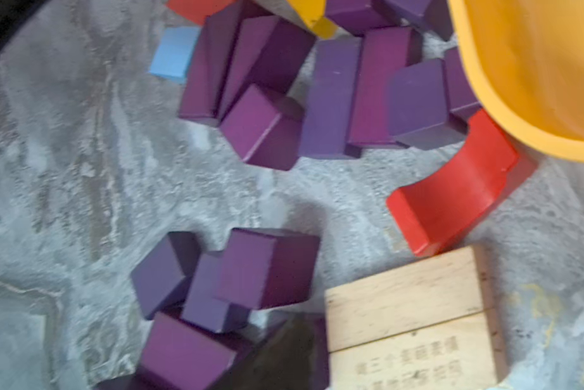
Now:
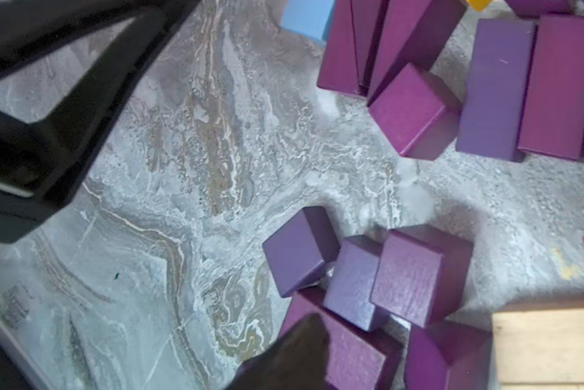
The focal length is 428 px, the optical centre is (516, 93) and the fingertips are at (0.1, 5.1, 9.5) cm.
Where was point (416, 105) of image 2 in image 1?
[257, 117]
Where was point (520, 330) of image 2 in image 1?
[347, 299]
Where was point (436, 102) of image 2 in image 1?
[273, 112]
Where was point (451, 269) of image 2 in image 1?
[293, 260]
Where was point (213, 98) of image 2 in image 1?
[99, 153]
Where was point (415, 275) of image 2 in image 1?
[249, 264]
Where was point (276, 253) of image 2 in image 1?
[141, 279]
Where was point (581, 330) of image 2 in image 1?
[395, 287]
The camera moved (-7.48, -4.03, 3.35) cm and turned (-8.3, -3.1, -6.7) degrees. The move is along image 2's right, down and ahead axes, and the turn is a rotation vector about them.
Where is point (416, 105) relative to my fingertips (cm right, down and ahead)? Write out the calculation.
In image 1: (257, 117)
Lens distortion: small
Without the rotation = (257, 117) rotated by (8.3, 3.1, 6.7) degrees = (288, 27)
Shift in x = 288 - 416 = -128 px
Pixels from centre = 288 - 516 = -228 px
Depth = (focal length * move right - pixels from centre * move ahead) / shift = (428 * (-7.48) - (-228) * 3.35) / (-128) = (-3201.44 - (-763.8)) / (-128) = -2437.64 / (-128) = 19.0 cm
Right of the camera = (x - centre x) * depth / focal length = (416 - 516) * 19.0 / 428 = -4.4 cm
Down from the camera = (y - centre y) * depth / focal length = (105 - 93) * 19.0 / 428 = 0.5 cm
Offset = (right, down, depth) - fingertips = (-4.4, 0.5, 19.0) - (0.1, 5.1, 9.5) = (-4.5, -4.6, 9.5) cm
Between the fingers? no
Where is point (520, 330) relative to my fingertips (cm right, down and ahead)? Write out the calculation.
In image 1: (347, 299)
Lens distortion: small
Without the rotation = (347, 299) rotated by (8.3, 3.1, 6.7) degrees = (364, 206)
Shift in x = 364 - 520 = -156 px
Pixels from centre = 364 - 516 = -152 px
Depth = (focal length * move right - pixels from centre * move ahead) / shift = (428 * (-7.48) - (-152) * 3.35) / (-156) = (-3201.44 - (-509.2)) / (-156) = -2692.24 / (-156) = 17.3 cm
Right of the camera ≈ 0.2 cm
Down from the camera ≈ 9.0 cm
Offset = (right, down, depth) - fingertips = (0.2, 9.0, 17.3) - (0.1, 5.1, 9.5) = (0.1, 3.9, 7.8) cm
Between the fingers? no
